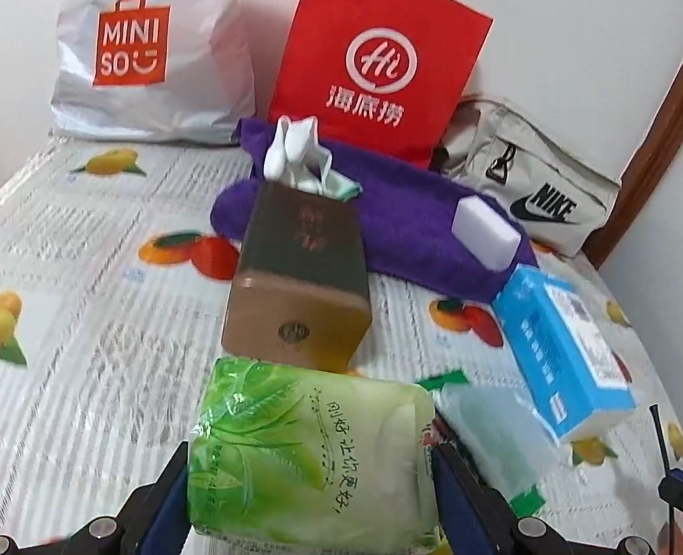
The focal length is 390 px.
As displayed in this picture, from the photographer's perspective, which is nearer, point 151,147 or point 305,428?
point 305,428

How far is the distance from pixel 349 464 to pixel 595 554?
0.229 ft

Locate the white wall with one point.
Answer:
[579, 0]

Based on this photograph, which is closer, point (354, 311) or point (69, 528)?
point (69, 528)

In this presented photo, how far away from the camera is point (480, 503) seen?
7.6 centimetres

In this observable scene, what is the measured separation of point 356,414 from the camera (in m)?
0.11

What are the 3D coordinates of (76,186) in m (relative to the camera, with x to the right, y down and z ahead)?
(-0.254, -0.102, 0.314)

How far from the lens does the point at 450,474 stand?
90 mm

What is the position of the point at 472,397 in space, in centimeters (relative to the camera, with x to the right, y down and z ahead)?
(10.1, 8.8, 27.7)

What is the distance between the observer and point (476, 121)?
1.702 ft

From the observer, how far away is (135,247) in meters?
0.28

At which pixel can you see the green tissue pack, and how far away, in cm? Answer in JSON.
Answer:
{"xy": [310, 467], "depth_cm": 9.4}

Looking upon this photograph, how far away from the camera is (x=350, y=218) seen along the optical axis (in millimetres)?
285

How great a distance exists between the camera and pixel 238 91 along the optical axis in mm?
425

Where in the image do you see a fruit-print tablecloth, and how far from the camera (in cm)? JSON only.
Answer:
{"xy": [4, 262], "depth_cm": 22.0}

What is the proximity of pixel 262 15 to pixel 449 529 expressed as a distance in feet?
2.00

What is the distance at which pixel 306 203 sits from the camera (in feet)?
0.91

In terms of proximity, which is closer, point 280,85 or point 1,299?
point 1,299

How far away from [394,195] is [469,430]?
32.2cm

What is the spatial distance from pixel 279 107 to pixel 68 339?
38.5cm
